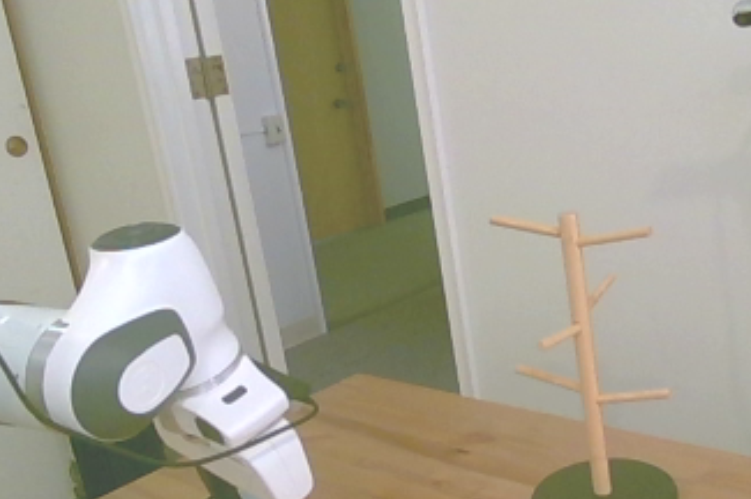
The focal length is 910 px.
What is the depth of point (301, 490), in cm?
78.1
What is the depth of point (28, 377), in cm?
65.8
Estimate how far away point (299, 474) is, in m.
0.777
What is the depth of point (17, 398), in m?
0.667
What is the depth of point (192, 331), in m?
0.733
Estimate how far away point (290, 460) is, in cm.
76.9
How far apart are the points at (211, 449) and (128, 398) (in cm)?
16.6
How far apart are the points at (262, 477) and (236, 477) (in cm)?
6.6
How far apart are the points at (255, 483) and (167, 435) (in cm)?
14.2
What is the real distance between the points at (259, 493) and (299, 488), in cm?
3.9
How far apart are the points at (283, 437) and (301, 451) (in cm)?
2.2
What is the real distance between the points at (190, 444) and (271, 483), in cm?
13.1
